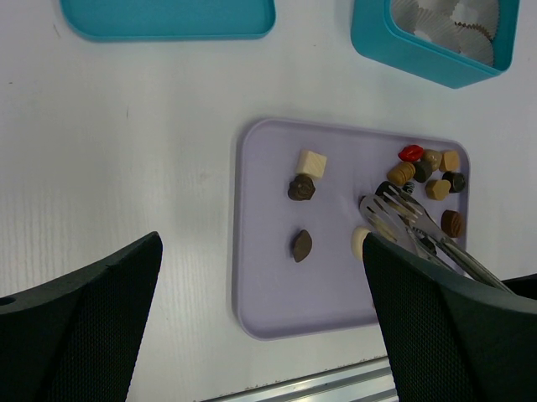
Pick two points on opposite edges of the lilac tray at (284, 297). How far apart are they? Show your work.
Real span ≈ 22.2 cm
Edge pixels: (344, 328), (355, 128)
Span in the image = √((355 - 344)² + (328 - 128)²) = 200 px
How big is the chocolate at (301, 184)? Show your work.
Real span ≈ 2.6 cm
Edge pixels: (301, 174), (301, 200)
Span in the image = 200 - 174 = 26 px
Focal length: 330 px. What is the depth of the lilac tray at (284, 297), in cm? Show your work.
Depth = focal length × real span / span in the image = 330 × 22.2 / 200 = 36.6 cm
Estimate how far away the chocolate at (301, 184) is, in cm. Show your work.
Depth = focal length × real span / span in the image = 330 × 2.6 / 26 = 33.0 cm
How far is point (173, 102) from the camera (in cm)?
29.5
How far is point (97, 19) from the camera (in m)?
0.269
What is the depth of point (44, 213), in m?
0.261
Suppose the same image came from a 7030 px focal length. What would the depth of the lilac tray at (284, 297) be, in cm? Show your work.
Depth = focal length × real span / span in the image = 7030 × 22.2 / 200 = 780.3 cm
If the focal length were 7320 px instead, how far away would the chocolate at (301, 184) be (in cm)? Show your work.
Depth = focal length × real span / span in the image = 7320 × 2.6 / 26 = 732.0 cm
